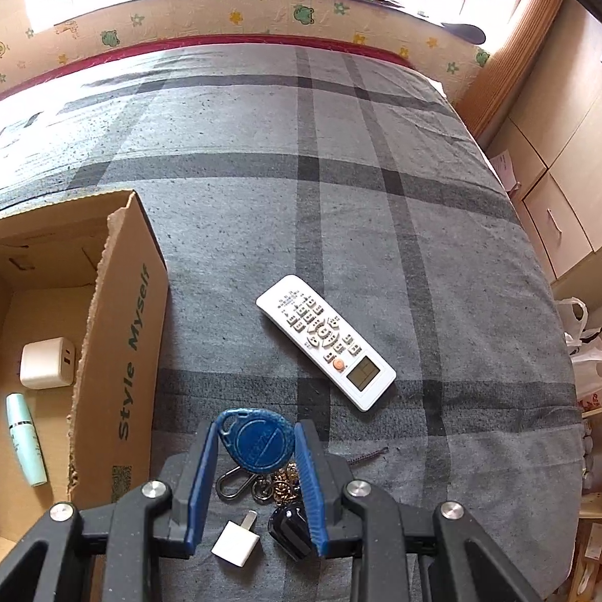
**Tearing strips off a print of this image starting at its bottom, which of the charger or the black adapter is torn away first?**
the black adapter

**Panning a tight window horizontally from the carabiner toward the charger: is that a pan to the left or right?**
left

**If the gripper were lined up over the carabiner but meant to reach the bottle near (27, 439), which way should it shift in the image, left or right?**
left

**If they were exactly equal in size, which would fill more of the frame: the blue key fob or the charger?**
the blue key fob

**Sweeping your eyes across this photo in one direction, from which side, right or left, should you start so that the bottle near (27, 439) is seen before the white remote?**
left

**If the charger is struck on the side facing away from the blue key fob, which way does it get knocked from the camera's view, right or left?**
right

